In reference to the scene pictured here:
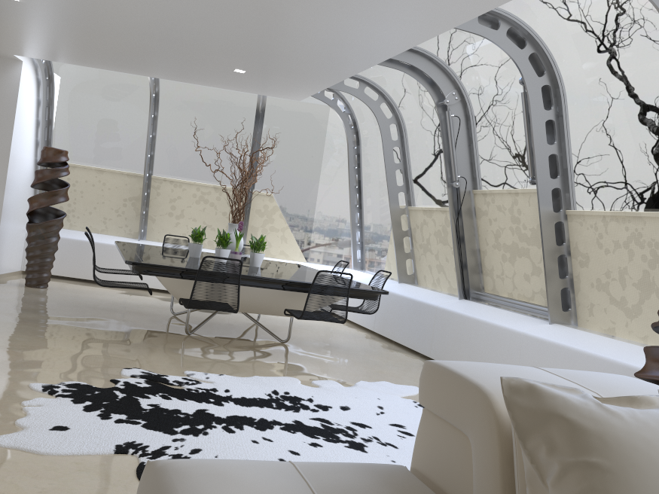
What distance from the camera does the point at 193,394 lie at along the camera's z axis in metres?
4.57

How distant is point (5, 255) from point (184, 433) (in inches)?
257

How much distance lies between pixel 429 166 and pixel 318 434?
4.79 meters

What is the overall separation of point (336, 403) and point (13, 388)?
216cm

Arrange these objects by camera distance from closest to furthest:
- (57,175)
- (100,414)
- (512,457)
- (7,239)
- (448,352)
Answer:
1. (512,457)
2. (100,414)
3. (448,352)
4. (57,175)
5. (7,239)

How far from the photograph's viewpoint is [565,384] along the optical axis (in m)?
2.22

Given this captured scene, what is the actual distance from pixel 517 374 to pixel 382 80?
256 inches

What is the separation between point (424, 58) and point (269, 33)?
1863mm

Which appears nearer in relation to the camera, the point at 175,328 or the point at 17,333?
the point at 17,333

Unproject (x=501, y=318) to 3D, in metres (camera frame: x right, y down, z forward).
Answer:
(1.63, 0.68, 6.38)

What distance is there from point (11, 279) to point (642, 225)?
309 inches

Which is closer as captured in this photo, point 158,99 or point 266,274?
point 266,274

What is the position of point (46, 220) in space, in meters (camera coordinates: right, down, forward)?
(-3.77, -0.36, 8.86)

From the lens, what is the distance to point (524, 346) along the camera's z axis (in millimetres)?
5807

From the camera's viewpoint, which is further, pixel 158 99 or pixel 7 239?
pixel 158 99

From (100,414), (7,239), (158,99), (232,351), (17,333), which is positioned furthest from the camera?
(158,99)

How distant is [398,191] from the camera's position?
8.72 m

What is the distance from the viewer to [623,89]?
5112 mm

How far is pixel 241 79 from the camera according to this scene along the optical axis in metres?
7.91

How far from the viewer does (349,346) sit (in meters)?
7.58

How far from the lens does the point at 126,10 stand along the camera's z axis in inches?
228

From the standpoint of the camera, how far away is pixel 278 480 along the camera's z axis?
6.46 feet

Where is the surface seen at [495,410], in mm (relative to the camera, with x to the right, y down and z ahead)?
(482, 475, 1945)
